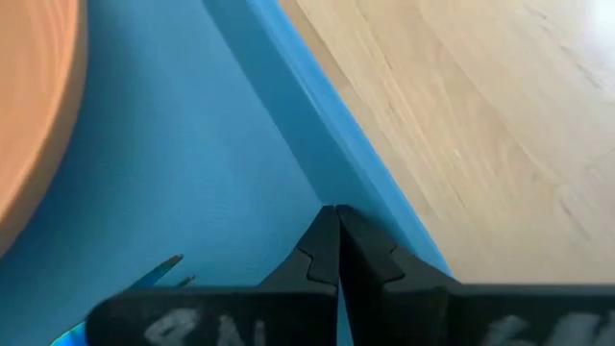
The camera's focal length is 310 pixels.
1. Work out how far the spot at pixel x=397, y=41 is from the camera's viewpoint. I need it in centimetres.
14.0
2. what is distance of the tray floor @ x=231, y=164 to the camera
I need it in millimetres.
123
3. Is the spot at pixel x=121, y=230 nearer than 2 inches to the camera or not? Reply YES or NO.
NO
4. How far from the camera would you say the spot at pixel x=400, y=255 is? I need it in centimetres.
7.2
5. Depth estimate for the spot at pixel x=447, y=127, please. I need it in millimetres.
129
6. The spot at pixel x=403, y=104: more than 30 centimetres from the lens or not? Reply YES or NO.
NO
